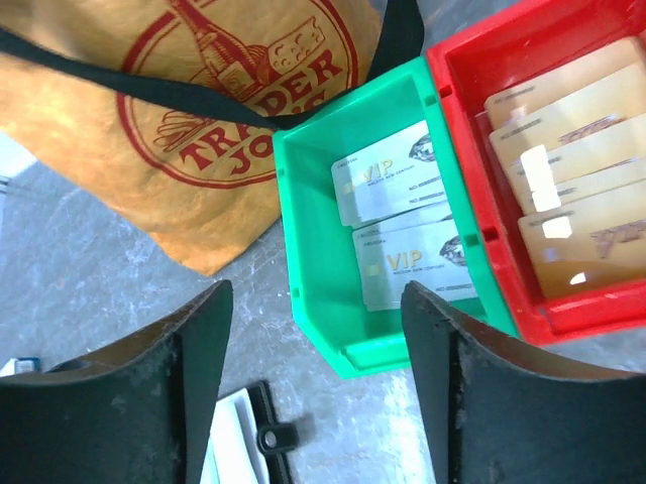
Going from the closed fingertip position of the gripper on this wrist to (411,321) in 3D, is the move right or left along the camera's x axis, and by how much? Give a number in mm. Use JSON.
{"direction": "right", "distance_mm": 34}

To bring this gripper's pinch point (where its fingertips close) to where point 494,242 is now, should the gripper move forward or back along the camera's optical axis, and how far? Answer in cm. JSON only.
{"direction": "forward", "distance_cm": 4.5}

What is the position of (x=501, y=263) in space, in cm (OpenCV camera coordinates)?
(8.8, 1.0, 19.2)

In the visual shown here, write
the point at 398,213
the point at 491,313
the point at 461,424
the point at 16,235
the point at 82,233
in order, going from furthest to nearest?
the point at 16,235 → the point at 82,233 → the point at 398,213 → the point at 491,313 → the point at 461,424

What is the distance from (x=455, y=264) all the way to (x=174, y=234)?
0.247 metres

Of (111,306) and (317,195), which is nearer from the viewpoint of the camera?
(317,195)

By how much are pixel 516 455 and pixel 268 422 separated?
0.973 feet

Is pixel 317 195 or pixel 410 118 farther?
pixel 317 195

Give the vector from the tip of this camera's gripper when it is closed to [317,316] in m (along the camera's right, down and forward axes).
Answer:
(0.000, 0.029, 0.105)

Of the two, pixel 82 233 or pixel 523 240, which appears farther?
pixel 82 233

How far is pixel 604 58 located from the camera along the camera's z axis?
0.238 meters

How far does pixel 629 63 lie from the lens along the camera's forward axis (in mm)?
229

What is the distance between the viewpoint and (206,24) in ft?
0.661

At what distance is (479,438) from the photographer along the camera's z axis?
8.3 cm

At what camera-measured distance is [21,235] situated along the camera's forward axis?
0.699m

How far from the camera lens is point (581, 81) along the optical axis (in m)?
0.243

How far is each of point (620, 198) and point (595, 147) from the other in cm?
3.3

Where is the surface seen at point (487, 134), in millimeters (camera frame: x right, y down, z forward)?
(118, -78, 281)

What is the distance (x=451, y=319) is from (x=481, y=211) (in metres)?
0.114

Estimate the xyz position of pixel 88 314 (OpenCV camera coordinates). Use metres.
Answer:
(-0.312, 0.095, 0.525)

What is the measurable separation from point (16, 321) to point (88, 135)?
1.826 ft

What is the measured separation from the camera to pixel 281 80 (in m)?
0.253

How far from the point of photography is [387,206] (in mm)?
294

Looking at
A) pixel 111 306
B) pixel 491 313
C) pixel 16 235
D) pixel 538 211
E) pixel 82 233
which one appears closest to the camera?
pixel 491 313

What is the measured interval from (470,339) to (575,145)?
20.6 centimetres

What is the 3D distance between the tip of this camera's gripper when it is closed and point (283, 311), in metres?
0.211

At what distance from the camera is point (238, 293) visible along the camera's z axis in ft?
1.270
